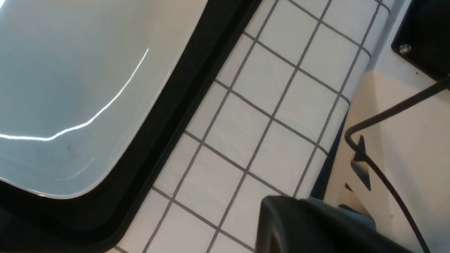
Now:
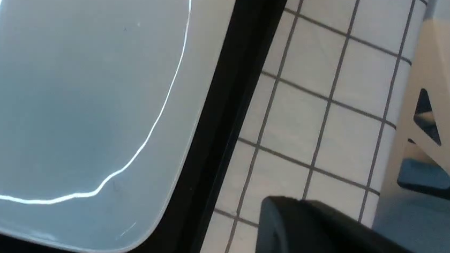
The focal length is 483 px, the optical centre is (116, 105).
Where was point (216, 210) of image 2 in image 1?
[154, 188]
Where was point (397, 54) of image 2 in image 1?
[338, 92]
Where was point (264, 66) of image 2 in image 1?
[218, 76]
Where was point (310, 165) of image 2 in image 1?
[245, 169]
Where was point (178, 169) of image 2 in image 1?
[127, 141]
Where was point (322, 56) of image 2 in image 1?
[272, 79]
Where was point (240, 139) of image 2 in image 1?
[186, 132]
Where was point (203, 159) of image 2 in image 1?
[152, 142]
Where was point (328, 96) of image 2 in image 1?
[271, 114]
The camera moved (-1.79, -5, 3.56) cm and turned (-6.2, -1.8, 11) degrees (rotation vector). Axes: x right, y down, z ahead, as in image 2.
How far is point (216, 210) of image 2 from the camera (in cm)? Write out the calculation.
In image 1: (154, 188)
Lens distortion: small
With the camera's turn undone = (154, 188) rotated by (6.2, 1.8, -11) degrees = (179, 125)
Shift in y = 125 - 210 = -85 px
Pixels from centre = 125 - 105 = 20 px
Depth = (focal length · move down - pixels from centre · move ahead) / shift = (483 · (-5) - 20 · 3.56) / (-85) = (-2415 - 71.2) / (-85) = -2486.2 / (-85) = 29.2 cm
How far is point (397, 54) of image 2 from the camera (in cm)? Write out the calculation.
In image 1: (338, 92)
Lens distortion: small
With the camera's turn undone = (338, 92) rotated by (6.2, 1.8, -11) degrees = (348, -6)
Shift in y = -6 - 54 = -60 px
Pixels from centre = -6 - 105 = -111 px
Depth = (focal length · move down - pixels from centre · move ahead) / shift = (483 · (-5) - (-111) · 3.56) / (-60) = (-2415 - (-395.16)) / (-60) = -2019.84 / (-60) = 33.7 cm
